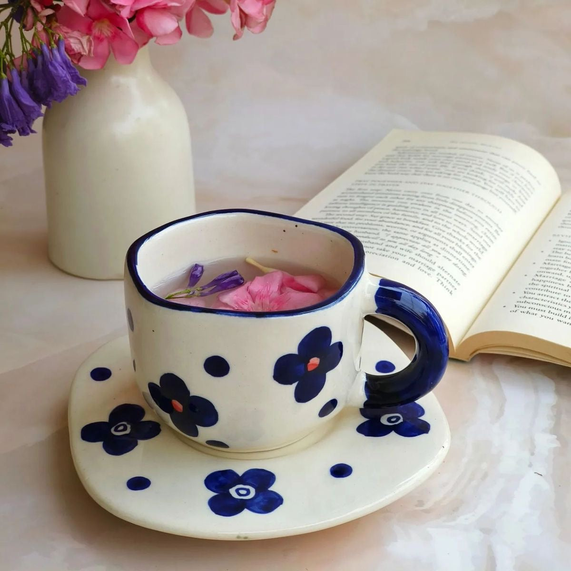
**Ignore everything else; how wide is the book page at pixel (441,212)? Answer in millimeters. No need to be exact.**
about 135 millimetres

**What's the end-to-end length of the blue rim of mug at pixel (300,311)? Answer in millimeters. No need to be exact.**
about 85 millimetres

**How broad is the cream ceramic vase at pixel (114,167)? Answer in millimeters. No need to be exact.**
about 78 millimetres

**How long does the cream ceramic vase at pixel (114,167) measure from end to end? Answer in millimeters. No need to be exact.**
about 118 millimetres

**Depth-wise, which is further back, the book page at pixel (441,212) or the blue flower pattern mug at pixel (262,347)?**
the book page

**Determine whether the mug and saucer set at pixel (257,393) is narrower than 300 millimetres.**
yes

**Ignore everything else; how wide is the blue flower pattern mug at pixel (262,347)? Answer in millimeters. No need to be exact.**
about 116 millimetres

